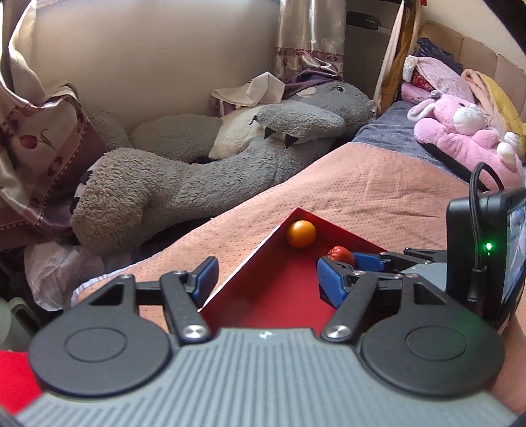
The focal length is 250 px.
From the viewpoint of this photo, the large grey plush toy at pixel (134, 193) is 21 inches away.
